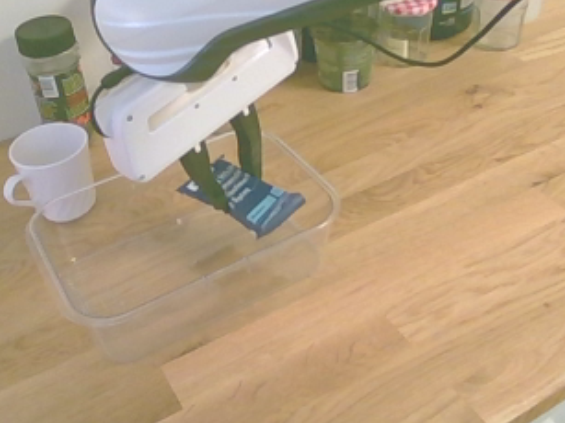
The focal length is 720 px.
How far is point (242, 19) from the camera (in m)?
0.389
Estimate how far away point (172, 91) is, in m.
0.585
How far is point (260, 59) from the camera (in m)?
0.642
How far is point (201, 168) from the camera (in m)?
0.649
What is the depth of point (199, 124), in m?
0.619
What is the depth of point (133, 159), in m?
0.583
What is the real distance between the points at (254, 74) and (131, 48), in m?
0.228
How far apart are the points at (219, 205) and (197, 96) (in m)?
0.126
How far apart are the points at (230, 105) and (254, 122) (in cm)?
4.6
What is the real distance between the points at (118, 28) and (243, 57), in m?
0.220
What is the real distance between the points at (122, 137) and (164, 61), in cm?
15.9
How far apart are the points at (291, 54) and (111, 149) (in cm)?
18.9
